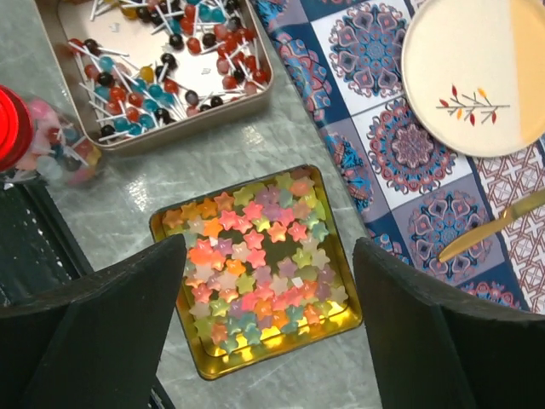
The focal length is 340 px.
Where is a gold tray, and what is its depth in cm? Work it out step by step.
Location: (303, 283)
Opposite edges: (230, 187), (285, 352)
Apparent size = √((285 − 230)² + (352 − 187)²) = 174 px
True size ≈ 17.8 cm
Depth = focal length × true size / apparent size = 340 × 17.8 / 174 = 34.8 cm
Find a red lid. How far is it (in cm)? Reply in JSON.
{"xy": [15, 121], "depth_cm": 22.3}
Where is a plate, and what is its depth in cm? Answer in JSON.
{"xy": [473, 63], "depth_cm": 39.1}
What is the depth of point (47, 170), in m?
0.291
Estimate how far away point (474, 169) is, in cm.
39.7
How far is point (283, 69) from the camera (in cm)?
37.6
